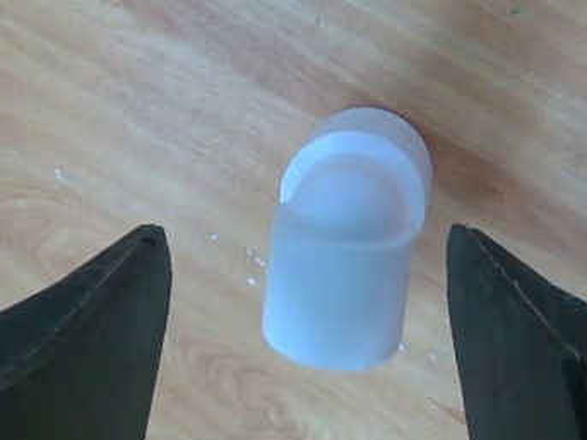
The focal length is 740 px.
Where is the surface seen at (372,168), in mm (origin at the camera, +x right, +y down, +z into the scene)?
(18, -12, 169)

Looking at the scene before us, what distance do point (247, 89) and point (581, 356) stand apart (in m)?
0.15

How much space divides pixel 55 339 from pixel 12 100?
0.526 ft

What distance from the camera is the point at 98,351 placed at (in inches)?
4.02

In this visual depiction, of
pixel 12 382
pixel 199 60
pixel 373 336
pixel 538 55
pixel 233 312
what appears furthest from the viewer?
pixel 233 312

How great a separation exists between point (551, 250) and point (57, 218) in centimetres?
15.2

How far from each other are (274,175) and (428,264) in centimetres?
5.2

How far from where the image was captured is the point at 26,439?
0.08 metres

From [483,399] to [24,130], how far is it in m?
0.17

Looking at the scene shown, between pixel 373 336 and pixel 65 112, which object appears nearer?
pixel 373 336

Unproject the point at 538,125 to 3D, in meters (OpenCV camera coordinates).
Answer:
(0.066, -0.026, 0.196)

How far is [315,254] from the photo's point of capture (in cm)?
16.3

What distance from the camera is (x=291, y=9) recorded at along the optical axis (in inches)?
7.84

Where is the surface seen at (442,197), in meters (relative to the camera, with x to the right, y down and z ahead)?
(0.042, -0.007, 0.209)

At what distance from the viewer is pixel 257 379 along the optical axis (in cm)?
24.3

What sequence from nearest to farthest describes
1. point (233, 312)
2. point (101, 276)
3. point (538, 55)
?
point (101, 276) < point (538, 55) < point (233, 312)

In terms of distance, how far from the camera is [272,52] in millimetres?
205

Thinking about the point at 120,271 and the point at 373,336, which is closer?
the point at 120,271

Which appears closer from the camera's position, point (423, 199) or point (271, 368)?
point (423, 199)

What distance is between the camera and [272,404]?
0.24 meters

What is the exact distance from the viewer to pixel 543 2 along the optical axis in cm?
18.5

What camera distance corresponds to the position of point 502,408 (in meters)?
0.10
